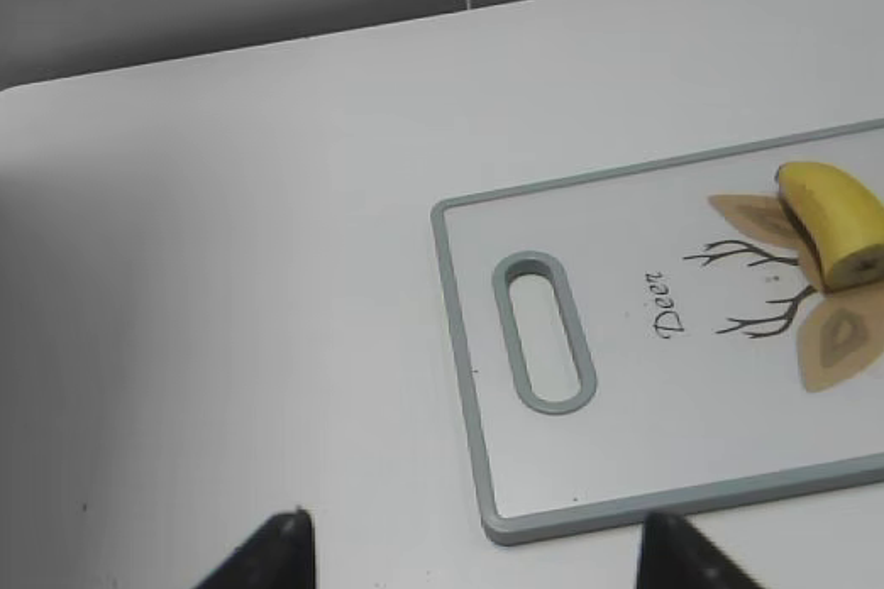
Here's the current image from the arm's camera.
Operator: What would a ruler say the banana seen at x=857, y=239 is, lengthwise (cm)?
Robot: 6.9 centimeters
